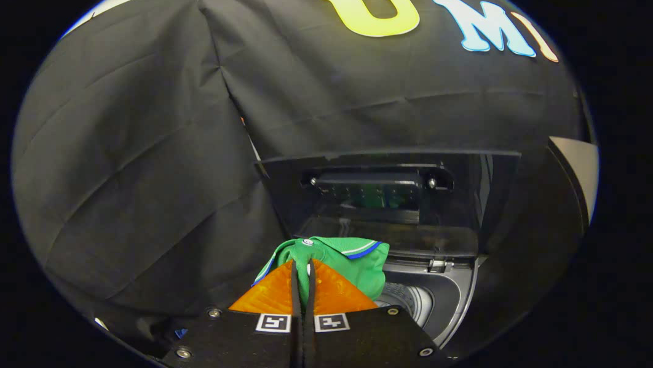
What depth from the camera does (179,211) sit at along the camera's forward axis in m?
0.530

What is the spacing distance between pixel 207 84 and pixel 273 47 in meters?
0.282

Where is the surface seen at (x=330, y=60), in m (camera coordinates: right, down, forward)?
(0.025, -0.487, 0.570)

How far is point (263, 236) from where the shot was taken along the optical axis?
2.537 feet

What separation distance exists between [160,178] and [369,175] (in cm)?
61.6

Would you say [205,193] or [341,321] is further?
[205,193]

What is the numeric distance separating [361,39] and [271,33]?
0.325 m

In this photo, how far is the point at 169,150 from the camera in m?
0.489

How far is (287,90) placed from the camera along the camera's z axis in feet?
2.088

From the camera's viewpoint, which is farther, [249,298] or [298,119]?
[298,119]

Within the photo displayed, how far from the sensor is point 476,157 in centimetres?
17.0

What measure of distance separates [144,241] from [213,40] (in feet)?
2.948

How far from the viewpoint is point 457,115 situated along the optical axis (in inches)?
22.07

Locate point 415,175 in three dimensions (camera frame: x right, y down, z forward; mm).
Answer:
(103, -10, 215)

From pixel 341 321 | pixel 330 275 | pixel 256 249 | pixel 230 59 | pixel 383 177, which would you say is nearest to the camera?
pixel 341 321

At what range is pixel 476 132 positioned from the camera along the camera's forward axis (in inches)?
22.06

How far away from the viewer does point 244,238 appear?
2.340 ft
